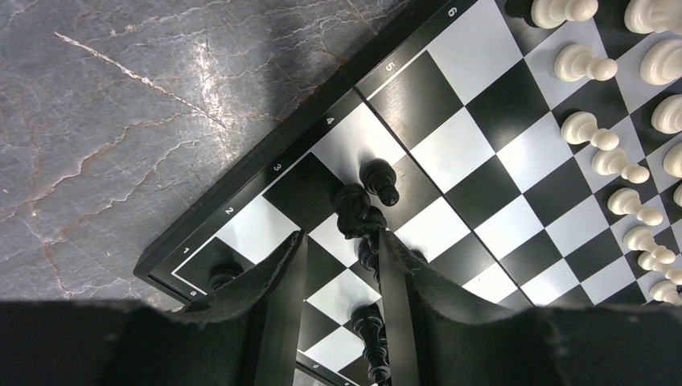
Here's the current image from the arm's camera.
Is the black pawn @ 377,173 located at a straight-line distance greater than 1 cm from the gripper's fingertips?
yes
Going from the board @ 458,106 to the black pawn @ 377,173, what are the camera-frame left/right, up/down and forward/back distances? Give it in centimetres. Count right and up and forward as positive.
-3.6, -3.0, 0.3
